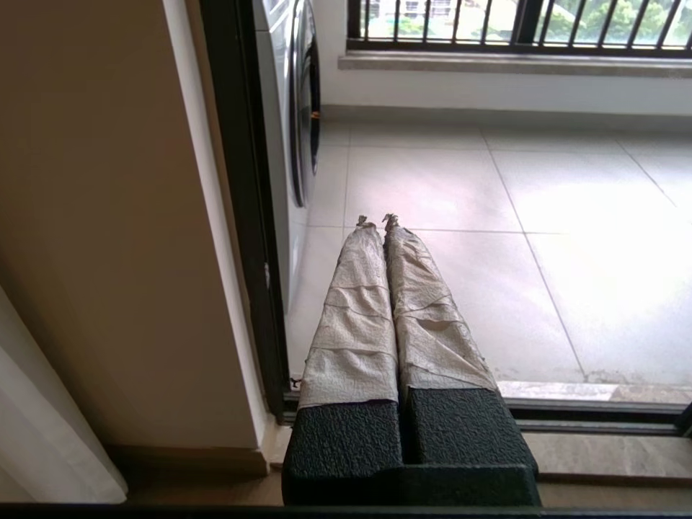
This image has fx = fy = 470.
How far does pixel (x=55, y=34) lie from the point of view of this shot?
=> 0.37 meters
How much larger is the depth of pixel (x=593, y=223) than that of pixel (x=690, y=305)?
=> 0.27 meters
What's the distance from my viewpoint to pixel (x=394, y=147)?
=> 1.91 meters
